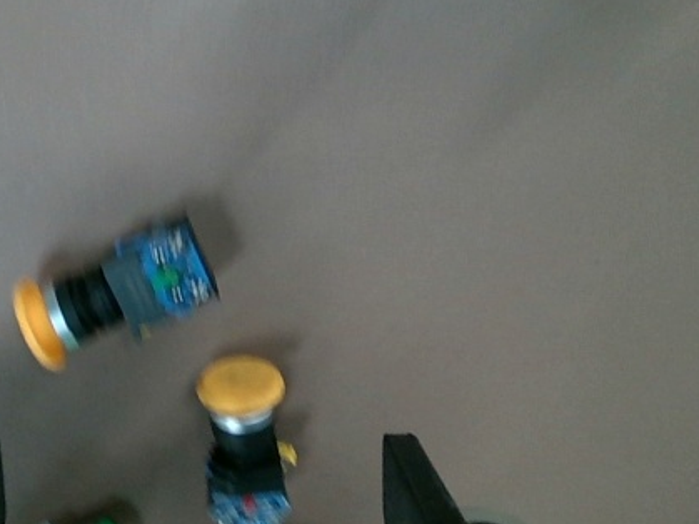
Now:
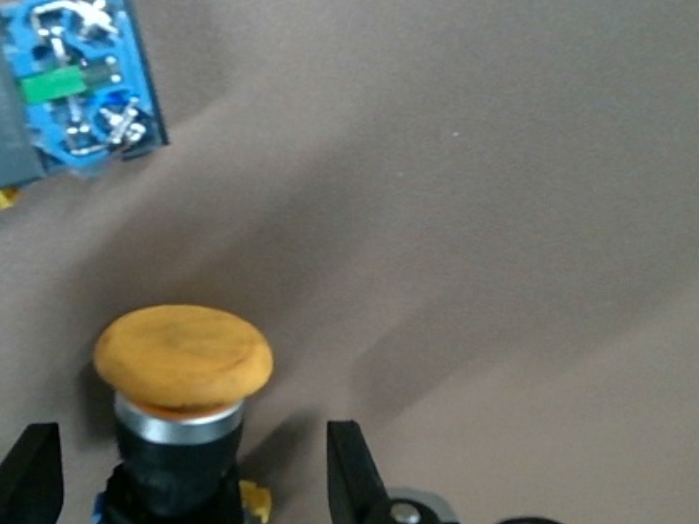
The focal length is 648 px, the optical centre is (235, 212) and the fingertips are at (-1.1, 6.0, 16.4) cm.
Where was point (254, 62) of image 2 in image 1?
[253, 234]
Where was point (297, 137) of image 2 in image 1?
[282, 267]
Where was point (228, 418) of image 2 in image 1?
[266, 418]
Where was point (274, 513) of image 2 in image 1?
[299, 458]
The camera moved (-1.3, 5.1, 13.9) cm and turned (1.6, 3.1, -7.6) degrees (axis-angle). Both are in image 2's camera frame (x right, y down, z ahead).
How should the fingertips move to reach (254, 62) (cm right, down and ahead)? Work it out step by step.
Same point in image 1: (253, 234)
Lens distortion: small
With the camera's turn undone = (253, 234) rotated by (-1.6, -3.1, 7.6) degrees = (214, 252)
Parallax in y = 252 - 62 = 190 px
Pixels from centre = 252 - 212 = 40 px
Depth = (focal length * move down - pixels from centre * move ahead) / parallax = (648 * 5.1 - 40 * 13.9) / 190 = (3304.8 - 556) / 190 = 2748.8 / 190 = 14.5 cm
Right of the camera = (x - centre x) * depth / focal length = (254 - 235) * 14.5 / 648 = 0.4 cm
Down from the camera = (y - centre y) * depth / focal length = (62 - 212) * 14.5 / 648 = -3.4 cm
Offset = (right, down, depth) - fingertips = (0.4, -3.4, 14.5) - (-1.1, 6.0, 16.4) = (1.5, -9.4, -1.9) cm
Would the fingertips close on that exact spot? no
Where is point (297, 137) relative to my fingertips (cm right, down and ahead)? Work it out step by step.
Same point in image 1: (282, 267)
Lens distortion: small
With the camera's turn undone = (282, 267) rotated by (-1.6, -3.1, 7.6) degrees = (238, 289)
Parallax in y = 289 - 137 = 152 px
Pixels from centre = 289 - 212 = 77 px
Depth = (focal length * move down - pixels from centre * move ahead) / parallax = (648 * 5.1 - 77 * 13.9) / 152 = (3304.8 - 1070.3) / 152 = 2234.5 / 152 = 14.7 cm
Right of the camera = (x - centre x) * depth / focal length = (297 - 235) * 14.7 / 648 = 1.4 cm
Down from the camera = (y - centre y) * depth / focal length = (137 - 212) * 14.7 / 648 = -1.7 cm
Offset = (right, down, depth) - fingertips = (1.4, -1.7, 14.7) - (-1.1, 6.0, 16.4) = (2.5, -7.7, -1.7) cm
Would the fingertips close on that exact spot? no
